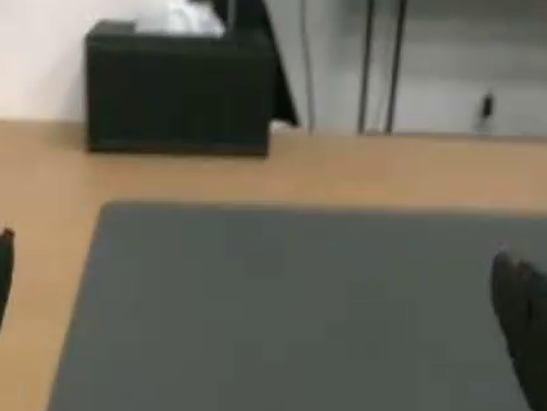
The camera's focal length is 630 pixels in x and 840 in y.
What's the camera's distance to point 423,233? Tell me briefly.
Roughly 1.8ft from the viewpoint.

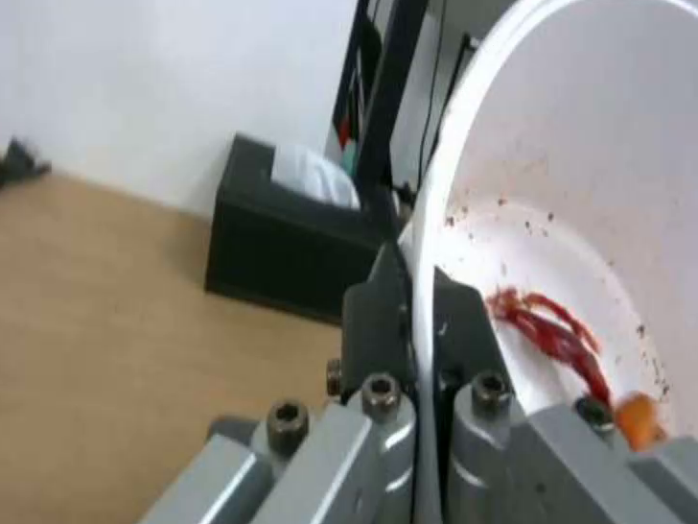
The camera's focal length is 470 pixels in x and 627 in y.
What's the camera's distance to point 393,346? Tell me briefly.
Roughly 0.4ft from the viewpoint.

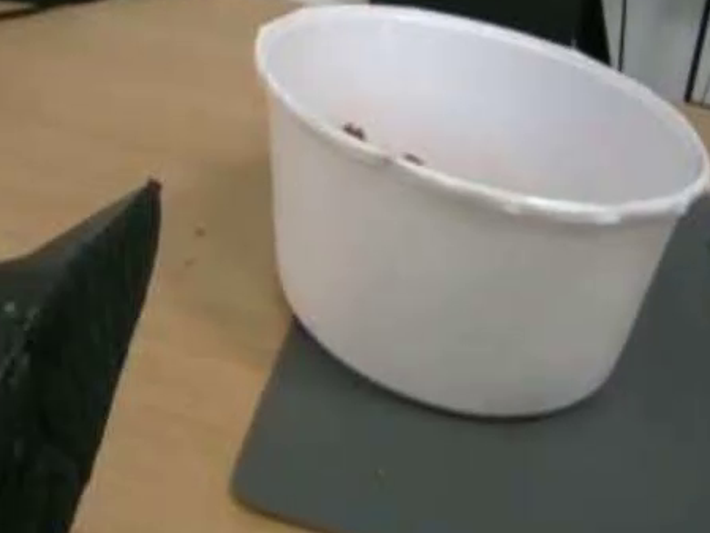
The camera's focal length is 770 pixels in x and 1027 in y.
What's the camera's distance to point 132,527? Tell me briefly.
Roughly 0.9ft from the viewpoint.

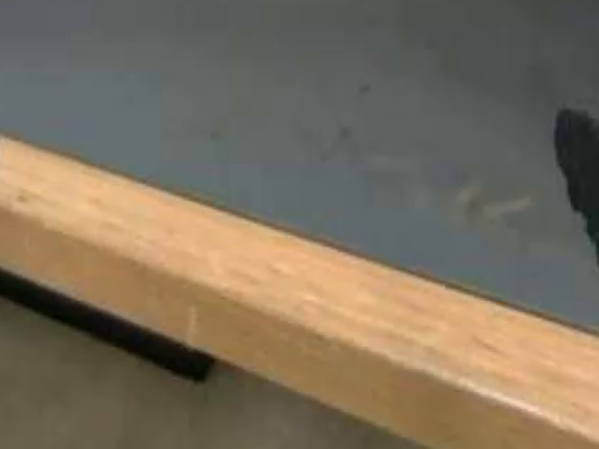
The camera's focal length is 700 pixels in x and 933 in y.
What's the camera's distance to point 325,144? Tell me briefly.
Roughly 0.9ft from the viewpoint.

